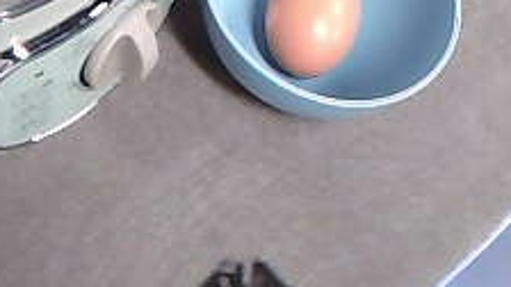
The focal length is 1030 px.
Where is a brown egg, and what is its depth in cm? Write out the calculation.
Position in the image: (315, 17)
Endpoints: (265, 15), (361, 15)
Span in the image = 361 - 265 = 96 px
Actual span ≈ 4.3 cm
Depth = focal length * actual span / span in the image = 1030 * 4.3 / 96 = 46.1 cm
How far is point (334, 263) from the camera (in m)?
0.450
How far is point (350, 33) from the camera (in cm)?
46.5
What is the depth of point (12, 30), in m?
0.323
